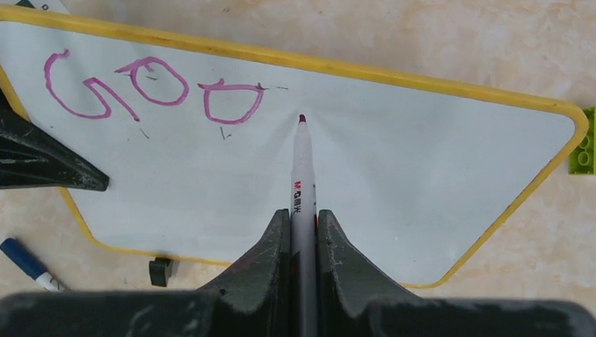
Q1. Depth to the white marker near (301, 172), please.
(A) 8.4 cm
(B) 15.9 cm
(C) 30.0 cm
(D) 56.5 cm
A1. (B)

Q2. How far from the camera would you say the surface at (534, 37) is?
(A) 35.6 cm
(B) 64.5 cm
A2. (A)

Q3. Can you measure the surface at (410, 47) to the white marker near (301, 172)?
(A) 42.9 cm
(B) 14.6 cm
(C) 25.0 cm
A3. (C)

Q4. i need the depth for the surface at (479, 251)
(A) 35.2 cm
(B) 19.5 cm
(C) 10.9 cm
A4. (A)

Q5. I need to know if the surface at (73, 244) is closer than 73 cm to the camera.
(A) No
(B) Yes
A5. (B)

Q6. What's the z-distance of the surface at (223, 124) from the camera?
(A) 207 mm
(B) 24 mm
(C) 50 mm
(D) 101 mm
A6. (A)

